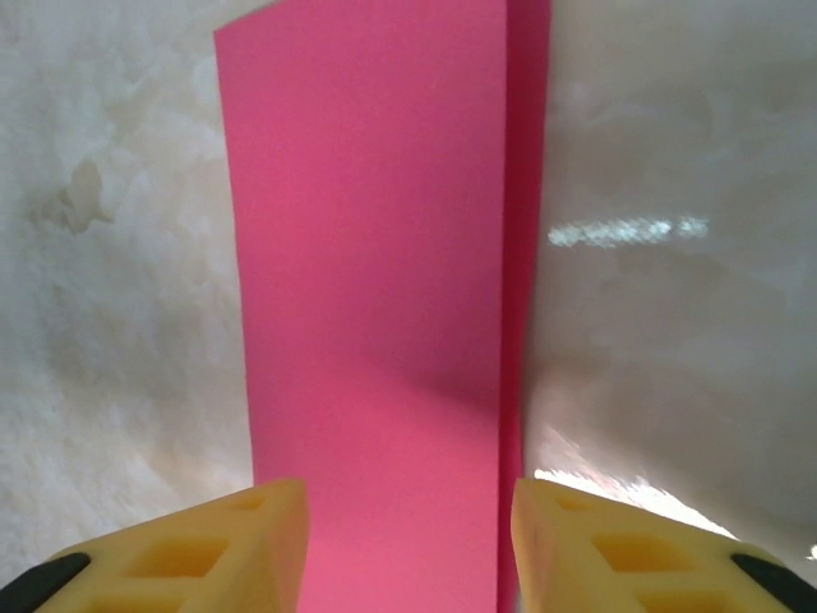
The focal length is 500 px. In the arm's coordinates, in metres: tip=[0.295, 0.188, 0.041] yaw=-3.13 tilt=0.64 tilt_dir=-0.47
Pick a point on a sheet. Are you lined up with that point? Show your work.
Sheet: pixel (370, 281)
Where the gripper would land, going straight down: (480, 444)
Error right in the picture ≈ -0.031 m
Error up in the picture ≈ 0.036 m
Picture right, in the arm's axes = (cos(yaw), sin(yaw)) = (cos(-3.13), sin(-3.13)) = (-1.000, -0.012)
Picture up, in the arm's axes = (-sin(yaw), cos(yaw)) = (0.012, -1.000)
Move = error right × picture right + error up × picture up = -0.031 × (-1.000, -0.012) + 0.036 × (0.012, -1.000) = (0.031, -0.036) m
New position = tip + move = (0.295, 0.188) + (0.031, -0.036) = (0.326, 0.152) m
Distance to move = √(0.031² + (-0.036)²) = 0.048 m
Lined up (within 0.02 m)? 0.048 ≥ 0.02, so no
